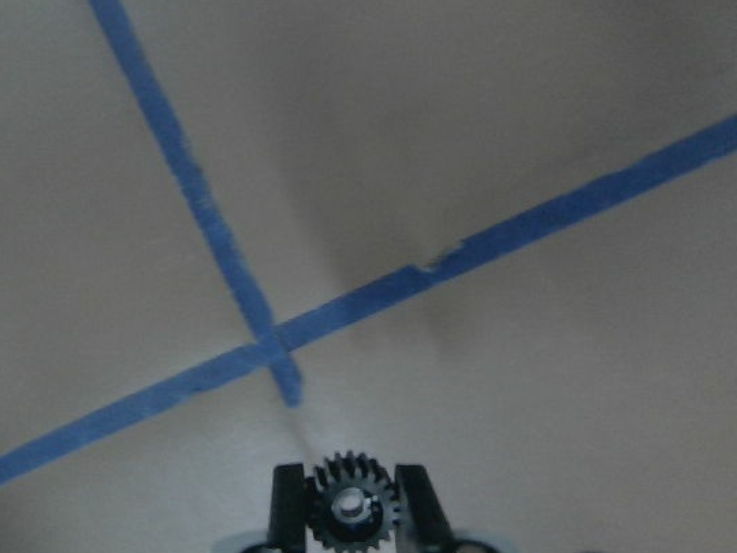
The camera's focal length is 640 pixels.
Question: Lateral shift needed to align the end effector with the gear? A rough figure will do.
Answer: right 1 mm

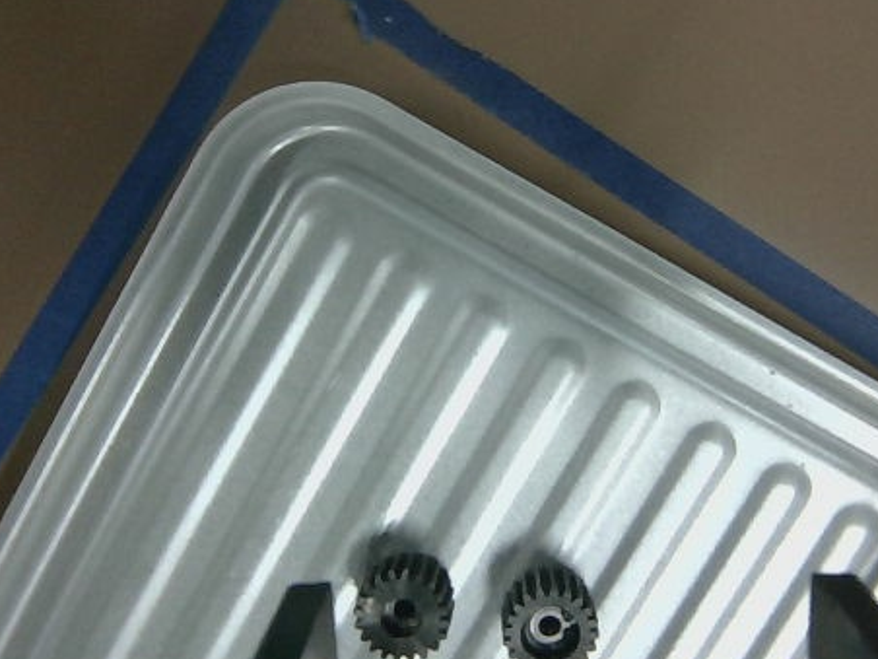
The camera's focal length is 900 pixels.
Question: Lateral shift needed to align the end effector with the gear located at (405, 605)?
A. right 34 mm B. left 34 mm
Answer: B

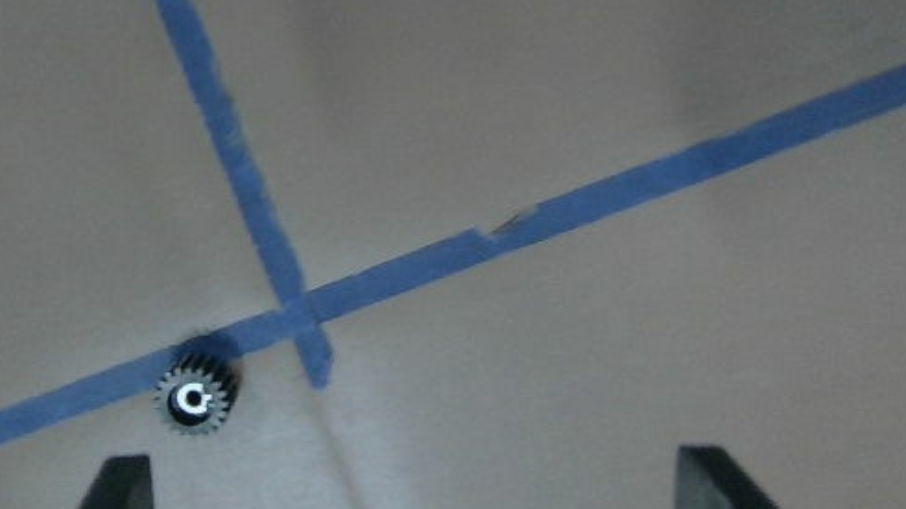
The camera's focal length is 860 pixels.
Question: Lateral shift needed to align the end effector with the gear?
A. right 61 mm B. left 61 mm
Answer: B

